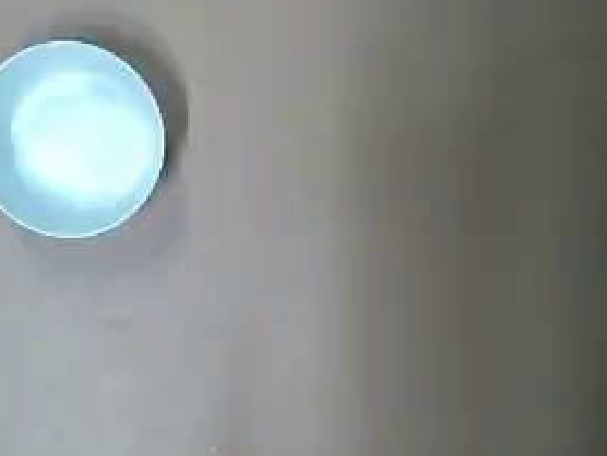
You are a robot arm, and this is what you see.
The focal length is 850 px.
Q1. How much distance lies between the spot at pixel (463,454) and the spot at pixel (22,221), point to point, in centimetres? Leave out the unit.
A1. 34.0

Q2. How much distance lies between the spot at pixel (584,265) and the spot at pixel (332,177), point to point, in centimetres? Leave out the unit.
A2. 18.3

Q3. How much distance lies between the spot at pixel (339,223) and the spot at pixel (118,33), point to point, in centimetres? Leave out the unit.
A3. 19.1

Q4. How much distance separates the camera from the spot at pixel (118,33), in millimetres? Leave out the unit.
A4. 557

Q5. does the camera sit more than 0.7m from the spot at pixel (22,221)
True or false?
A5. False.

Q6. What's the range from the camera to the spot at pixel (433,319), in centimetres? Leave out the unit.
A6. 58.4

